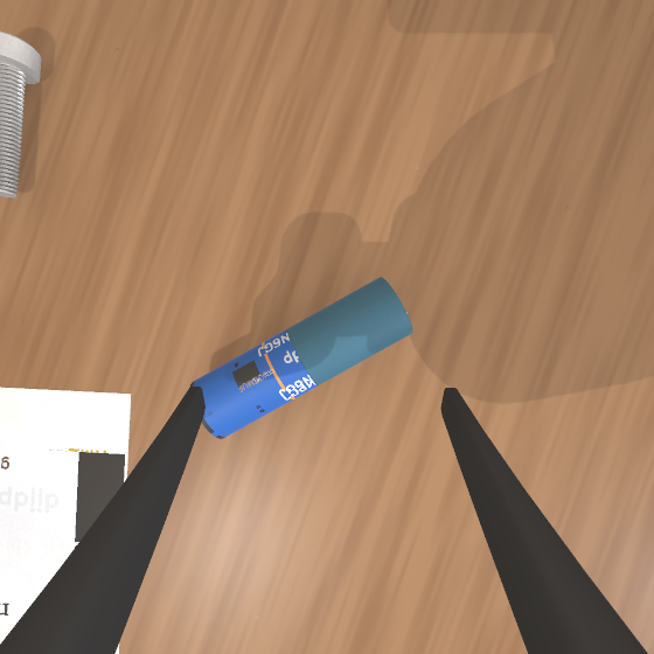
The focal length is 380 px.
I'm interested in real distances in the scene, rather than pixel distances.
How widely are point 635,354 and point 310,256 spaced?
119 mm

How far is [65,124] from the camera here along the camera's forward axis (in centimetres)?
13.5

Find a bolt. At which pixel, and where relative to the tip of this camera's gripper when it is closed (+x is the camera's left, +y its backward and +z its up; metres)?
(12, 83), offset (0.103, -0.023, 0.099)

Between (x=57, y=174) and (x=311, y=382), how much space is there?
0.382 feet

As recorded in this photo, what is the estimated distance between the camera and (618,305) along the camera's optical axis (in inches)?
5.24

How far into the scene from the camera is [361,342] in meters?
0.114

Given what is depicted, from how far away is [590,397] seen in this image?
0.437ft

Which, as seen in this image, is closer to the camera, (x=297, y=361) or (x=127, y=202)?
(x=297, y=361)

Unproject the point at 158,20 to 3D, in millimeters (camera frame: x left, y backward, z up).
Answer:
(60, -134, 108)

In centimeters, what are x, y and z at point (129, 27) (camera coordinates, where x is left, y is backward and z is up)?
(7.0, -13.5, 10.6)

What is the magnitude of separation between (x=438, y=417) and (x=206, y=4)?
16.7 centimetres

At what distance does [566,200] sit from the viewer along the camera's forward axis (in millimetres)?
133

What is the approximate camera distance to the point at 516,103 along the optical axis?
0.133m

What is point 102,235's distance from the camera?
13.5 cm

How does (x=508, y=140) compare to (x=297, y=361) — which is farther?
(x=508, y=140)

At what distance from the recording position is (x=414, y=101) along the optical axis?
5.26 inches

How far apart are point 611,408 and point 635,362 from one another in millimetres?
18

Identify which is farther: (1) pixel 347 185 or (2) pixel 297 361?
(1) pixel 347 185

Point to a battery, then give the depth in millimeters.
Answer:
(303, 357), 113 millimeters
